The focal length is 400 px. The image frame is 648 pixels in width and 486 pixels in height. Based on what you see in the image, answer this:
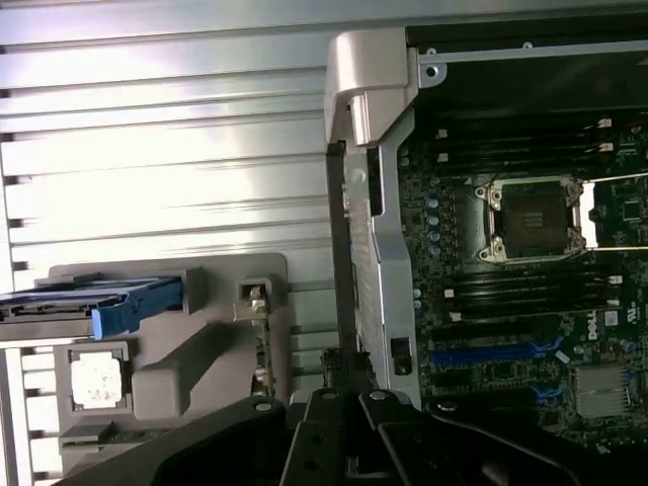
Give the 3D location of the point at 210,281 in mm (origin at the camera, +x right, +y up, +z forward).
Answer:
(-104, -31, 366)

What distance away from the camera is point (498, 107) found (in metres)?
0.336

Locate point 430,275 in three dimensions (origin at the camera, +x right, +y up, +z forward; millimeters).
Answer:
(96, -25, 354)

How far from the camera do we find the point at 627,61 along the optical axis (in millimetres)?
232

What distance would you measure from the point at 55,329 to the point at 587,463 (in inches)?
9.49

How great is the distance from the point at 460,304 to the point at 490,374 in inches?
2.81

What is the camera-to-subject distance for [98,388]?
348 mm

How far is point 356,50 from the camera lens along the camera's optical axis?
20.0 centimetres

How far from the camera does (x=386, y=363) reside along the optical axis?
0.673ft

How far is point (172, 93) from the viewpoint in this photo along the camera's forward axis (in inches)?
14.33

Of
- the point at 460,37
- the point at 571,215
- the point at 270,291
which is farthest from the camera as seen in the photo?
the point at 571,215

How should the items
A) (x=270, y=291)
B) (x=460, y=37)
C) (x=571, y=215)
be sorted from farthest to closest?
1. (x=571, y=215)
2. (x=270, y=291)
3. (x=460, y=37)

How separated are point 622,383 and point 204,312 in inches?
15.12

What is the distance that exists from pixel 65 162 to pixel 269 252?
0.682ft

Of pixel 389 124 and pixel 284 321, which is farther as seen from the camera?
pixel 284 321

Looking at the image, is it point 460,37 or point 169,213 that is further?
point 169,213

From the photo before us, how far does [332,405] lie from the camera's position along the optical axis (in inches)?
4.02

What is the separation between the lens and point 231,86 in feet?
1.193

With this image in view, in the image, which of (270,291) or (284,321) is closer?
(270,291)

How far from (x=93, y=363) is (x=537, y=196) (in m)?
0.420

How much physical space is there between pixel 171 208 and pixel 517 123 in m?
0.321

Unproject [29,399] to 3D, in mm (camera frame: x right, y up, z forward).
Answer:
(-276, -143, 371)

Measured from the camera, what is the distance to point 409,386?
205 millimetres
